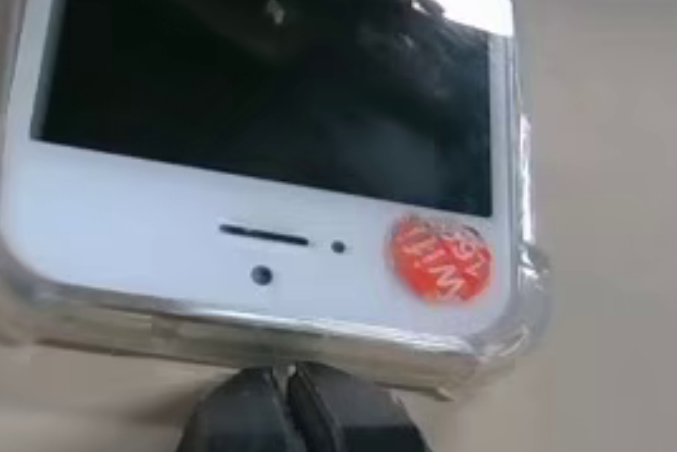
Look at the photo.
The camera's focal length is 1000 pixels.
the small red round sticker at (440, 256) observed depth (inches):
4.2
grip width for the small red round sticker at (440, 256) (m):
0.012
